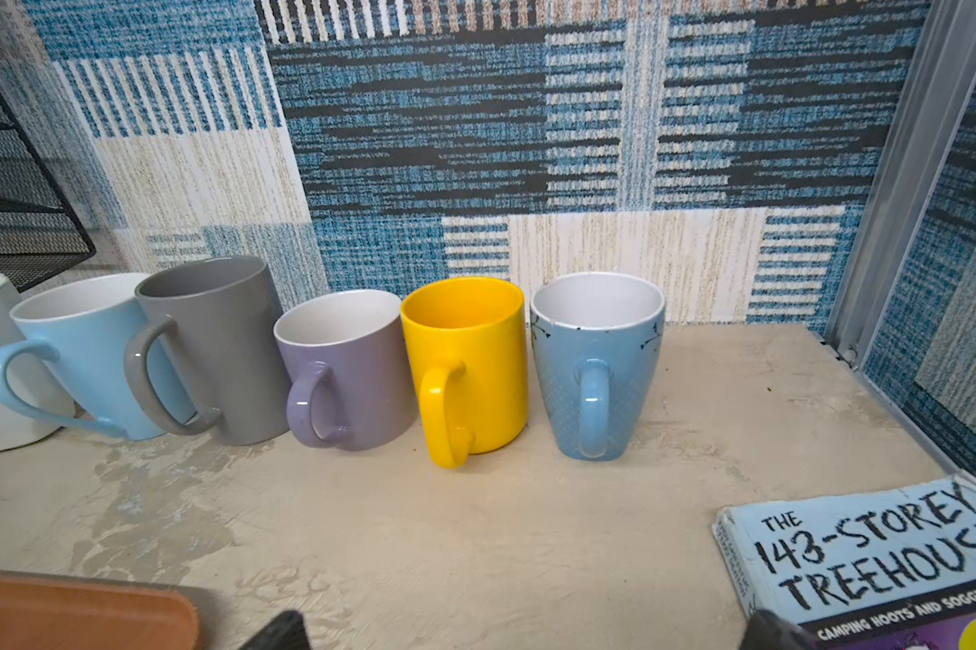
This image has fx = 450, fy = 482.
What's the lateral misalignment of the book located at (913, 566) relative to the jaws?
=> Close to 18 centimeters right.
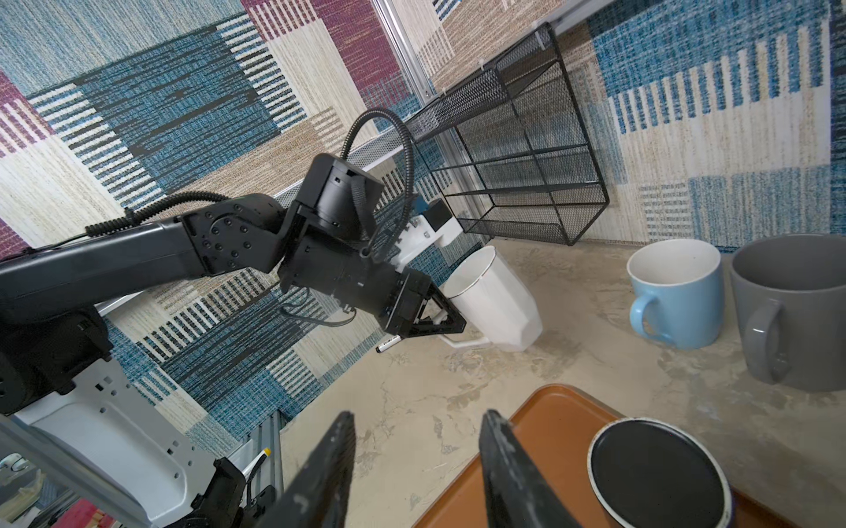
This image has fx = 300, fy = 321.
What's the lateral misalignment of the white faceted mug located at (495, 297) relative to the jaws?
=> Close to 9 centimeters right.
